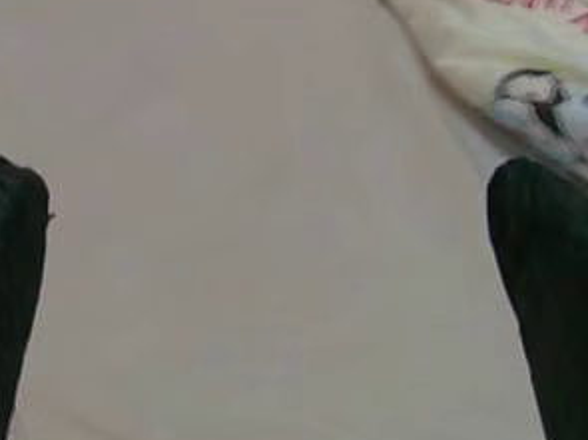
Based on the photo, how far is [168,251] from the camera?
0.58 m

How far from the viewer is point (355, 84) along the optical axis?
2.427ft

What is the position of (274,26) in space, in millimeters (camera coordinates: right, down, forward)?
(-19, -192, 797)

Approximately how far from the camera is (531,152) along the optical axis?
0.69 m

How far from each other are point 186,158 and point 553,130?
10.99 inches

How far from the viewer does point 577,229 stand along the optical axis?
9.2cm

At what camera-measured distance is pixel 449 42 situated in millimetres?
727

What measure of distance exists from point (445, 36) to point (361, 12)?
11.8 centimetres

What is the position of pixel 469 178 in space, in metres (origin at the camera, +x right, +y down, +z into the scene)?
(0.135, -0.034, 0.660)

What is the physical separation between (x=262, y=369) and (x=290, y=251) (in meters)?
0.10

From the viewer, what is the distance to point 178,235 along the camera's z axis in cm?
59.0

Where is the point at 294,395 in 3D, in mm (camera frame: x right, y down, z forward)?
(-2, 104, 512)

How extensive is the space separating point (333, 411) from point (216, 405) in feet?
0.23

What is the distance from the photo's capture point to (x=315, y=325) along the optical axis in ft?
1.80

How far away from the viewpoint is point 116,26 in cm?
77.6

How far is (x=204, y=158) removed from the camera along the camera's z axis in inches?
25.77
